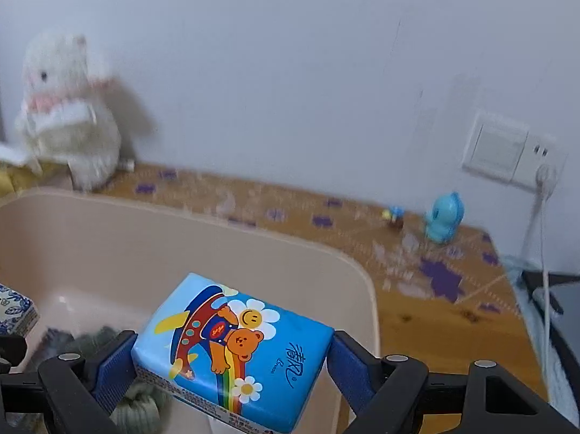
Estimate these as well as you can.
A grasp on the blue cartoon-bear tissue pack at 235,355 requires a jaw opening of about 5.6 centimetres.
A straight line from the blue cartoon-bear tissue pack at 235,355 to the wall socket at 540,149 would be 60.0 centimetres long.
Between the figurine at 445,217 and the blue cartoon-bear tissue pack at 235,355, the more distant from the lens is the figurine.
